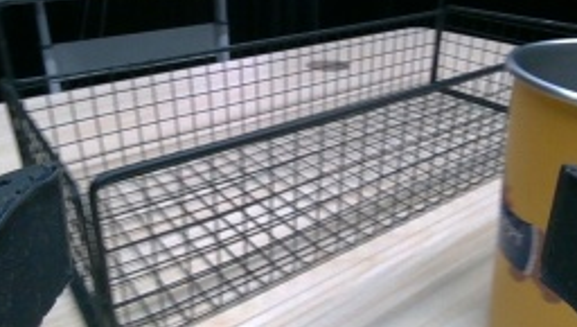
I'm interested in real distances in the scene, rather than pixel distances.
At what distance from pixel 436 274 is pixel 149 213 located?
0.516 feet

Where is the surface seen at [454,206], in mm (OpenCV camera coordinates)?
(96, 25, 292)

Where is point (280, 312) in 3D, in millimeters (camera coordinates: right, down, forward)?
(-4, 64, 214)

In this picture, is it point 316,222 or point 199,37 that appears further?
point 199,37

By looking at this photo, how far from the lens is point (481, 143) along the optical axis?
37.0cm

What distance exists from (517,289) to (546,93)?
71 millimetres

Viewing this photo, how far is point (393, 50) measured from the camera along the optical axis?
0.64 meters

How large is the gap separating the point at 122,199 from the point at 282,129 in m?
0.14

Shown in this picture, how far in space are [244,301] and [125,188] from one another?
12.9 cm

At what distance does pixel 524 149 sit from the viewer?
0.496 ft

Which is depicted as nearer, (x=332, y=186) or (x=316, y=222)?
(x=316, y=222)

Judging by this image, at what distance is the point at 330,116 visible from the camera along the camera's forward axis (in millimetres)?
208

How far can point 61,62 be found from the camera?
6.155 ft

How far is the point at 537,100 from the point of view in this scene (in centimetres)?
14.0

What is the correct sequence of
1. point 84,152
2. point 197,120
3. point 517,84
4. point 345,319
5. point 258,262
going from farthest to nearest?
point 197,120, point 84,152, point 258,262, point 345,319, point 517,84

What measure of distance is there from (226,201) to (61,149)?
0.501 ft

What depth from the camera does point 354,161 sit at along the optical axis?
0.34m

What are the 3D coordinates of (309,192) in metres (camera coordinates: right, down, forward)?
(0.013, 0.018, 0.300)

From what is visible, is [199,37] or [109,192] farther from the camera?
[199,37]

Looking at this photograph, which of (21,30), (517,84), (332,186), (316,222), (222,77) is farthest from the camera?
(21,30)

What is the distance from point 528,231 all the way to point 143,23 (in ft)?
7.01

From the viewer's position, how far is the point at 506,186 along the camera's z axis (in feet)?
0.55

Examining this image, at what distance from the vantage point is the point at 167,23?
6.987ft
